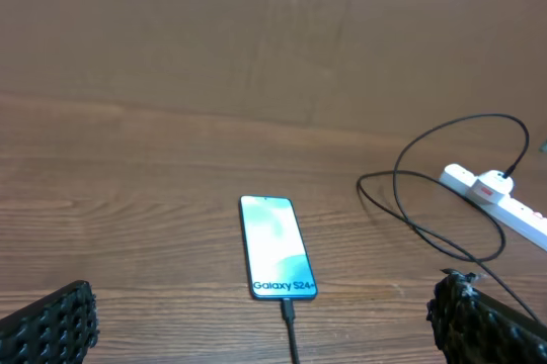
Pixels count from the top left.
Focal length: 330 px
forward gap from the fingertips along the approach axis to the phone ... 221 mm
